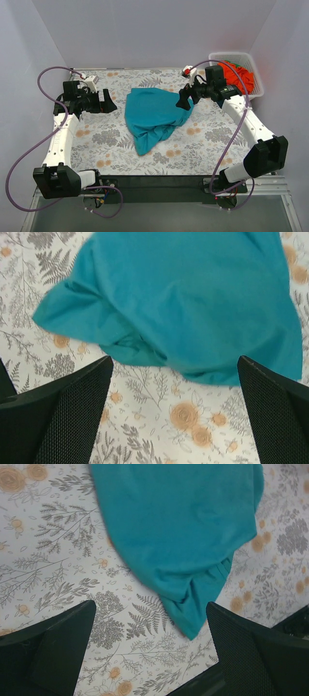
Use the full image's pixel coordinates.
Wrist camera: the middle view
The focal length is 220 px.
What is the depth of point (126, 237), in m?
0.38
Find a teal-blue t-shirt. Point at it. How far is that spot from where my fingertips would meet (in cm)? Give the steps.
Where the fingertips would meet: pixel (174, 360), depth ~ 14.9 cm
Teal-blue t-shirt: pixel (188, 285), depth ~ 35.0 cm
Ahead = object depth - fingertip depth = 35.0 - 14.9 = 20.1 cm
Right of the fingertips ~ 1.9 cm
Down from the fingertips ~ -9.3 cm
Straight-line distance = sqrt(ahead**2 + right**2 + down**2) = sqrt(20.1**2 + 1.9**2 + (-9.3)**2) = 22.2 cm
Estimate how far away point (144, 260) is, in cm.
36.4
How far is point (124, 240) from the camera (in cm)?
37.3
